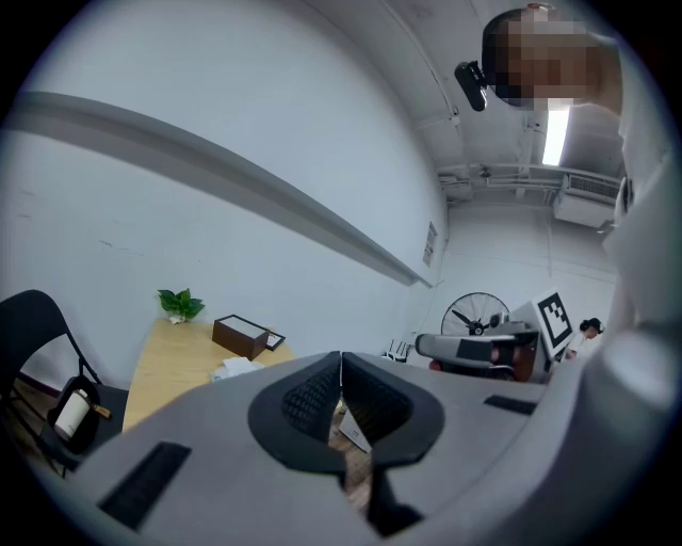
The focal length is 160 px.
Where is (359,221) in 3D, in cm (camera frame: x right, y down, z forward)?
(12.0, -34.2, 102.9)

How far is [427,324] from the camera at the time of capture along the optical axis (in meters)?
2.42

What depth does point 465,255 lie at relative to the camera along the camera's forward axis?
2.38 meters

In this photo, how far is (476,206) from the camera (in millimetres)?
2414

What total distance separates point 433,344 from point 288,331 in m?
0.99

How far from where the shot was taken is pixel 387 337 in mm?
1991

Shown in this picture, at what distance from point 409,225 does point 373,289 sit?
76.5cm

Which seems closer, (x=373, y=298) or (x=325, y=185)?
(x=325, y=185)

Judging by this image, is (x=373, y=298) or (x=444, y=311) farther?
(x=444, y=311)

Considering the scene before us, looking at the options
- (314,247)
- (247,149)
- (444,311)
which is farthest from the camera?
(444,311)

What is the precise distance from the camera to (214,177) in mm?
563

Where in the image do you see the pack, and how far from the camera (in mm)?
(229, 369), 402 mm

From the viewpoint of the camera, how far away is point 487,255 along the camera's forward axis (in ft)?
7.01

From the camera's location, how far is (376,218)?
3.782 feet

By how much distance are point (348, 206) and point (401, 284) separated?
4.482 feet

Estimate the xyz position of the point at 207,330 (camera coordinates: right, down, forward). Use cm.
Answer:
(-61.9, 26.4, 59.4)

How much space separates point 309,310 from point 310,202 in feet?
2.28

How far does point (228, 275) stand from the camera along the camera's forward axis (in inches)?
27.56
